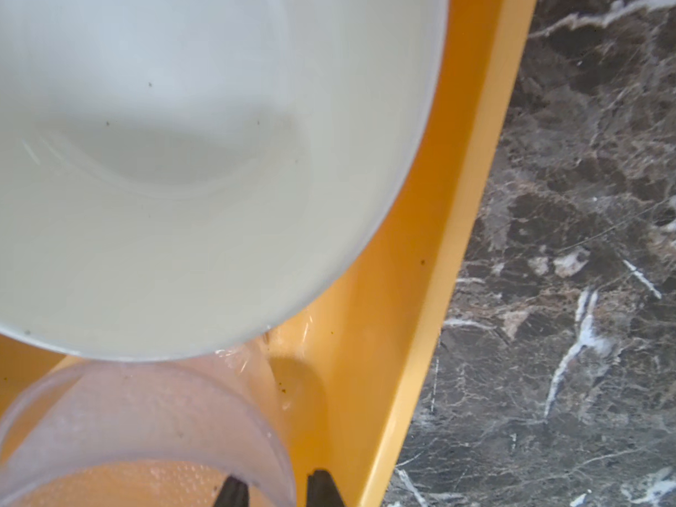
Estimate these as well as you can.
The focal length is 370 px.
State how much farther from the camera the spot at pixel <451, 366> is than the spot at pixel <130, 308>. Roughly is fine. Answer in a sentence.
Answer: That's about 0.13 metres.
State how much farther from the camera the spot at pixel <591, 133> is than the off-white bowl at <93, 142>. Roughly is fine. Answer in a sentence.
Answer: That's about 0.09 metres.
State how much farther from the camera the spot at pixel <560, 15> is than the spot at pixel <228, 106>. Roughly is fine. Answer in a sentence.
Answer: That's about 0.06 metres.
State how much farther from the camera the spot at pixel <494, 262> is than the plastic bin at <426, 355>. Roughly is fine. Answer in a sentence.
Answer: That's about 0.08 metres.
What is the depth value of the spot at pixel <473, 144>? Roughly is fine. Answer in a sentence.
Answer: It's roughly 0.10 metres from the lens.
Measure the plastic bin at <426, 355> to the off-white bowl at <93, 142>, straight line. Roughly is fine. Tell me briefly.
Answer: Roughly 0.11 metres.
